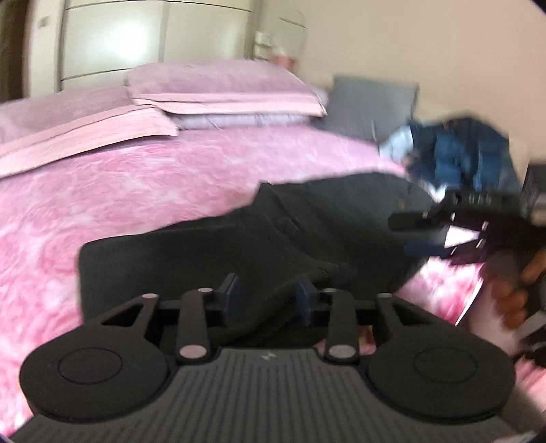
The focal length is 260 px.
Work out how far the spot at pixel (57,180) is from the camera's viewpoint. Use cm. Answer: Approximately 43.2cm.
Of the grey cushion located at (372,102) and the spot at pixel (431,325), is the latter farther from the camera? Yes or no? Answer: No.
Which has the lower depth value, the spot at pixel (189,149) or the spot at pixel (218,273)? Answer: The spot at pixel (218,273).
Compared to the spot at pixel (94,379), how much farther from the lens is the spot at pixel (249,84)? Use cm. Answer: Approximately 80.6cm.
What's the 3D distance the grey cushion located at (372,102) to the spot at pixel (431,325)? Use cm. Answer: Approximately 111.7cm.
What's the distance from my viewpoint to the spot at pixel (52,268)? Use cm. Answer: Approximately 23.1cm.
